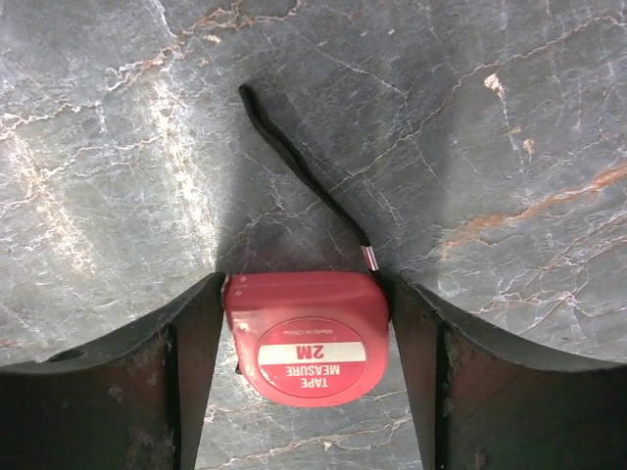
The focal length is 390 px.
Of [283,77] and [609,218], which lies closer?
[283,77]

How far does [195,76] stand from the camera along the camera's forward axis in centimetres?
11.7

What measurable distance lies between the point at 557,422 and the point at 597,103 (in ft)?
0.359

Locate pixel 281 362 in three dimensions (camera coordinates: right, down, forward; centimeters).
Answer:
(-1.1, 4.8, 14.5)

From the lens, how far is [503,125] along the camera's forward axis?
0.123 metres

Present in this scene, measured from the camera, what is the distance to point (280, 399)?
0.153 metres

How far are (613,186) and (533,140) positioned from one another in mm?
36

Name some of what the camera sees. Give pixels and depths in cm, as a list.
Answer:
- red tape measure (306, 338): 14.0 cm

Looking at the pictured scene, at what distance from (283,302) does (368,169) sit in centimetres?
5.5

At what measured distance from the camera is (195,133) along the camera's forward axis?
0.411 ft

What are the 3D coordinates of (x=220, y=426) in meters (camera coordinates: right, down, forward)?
(-0.047, 0.099, 0.198)

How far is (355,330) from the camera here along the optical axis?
0.139 m

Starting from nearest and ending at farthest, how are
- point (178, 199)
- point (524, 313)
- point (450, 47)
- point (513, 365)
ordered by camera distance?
point (513, 365)
point (450, 47)
point (178, 199)
point (524, 313)

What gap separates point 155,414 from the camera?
8.1cm

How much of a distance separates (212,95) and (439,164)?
0.254 ft

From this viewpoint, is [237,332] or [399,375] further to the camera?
[399,375]

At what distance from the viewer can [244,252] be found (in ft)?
0.481

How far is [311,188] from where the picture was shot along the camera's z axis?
0.440 ft
